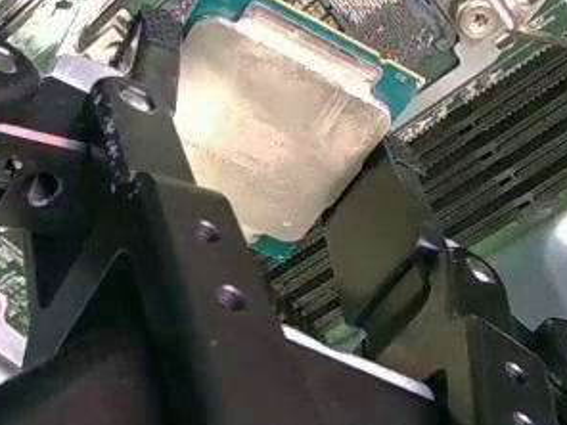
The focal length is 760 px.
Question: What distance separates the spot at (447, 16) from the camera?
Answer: 18.0cm

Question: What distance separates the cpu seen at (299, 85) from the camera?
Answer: 13.9cm

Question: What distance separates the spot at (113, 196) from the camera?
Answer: 9.4cm

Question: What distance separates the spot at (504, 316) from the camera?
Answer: 11.6cm

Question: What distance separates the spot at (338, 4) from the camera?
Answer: 17.4cm

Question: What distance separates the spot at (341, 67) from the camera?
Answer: 14.0cm

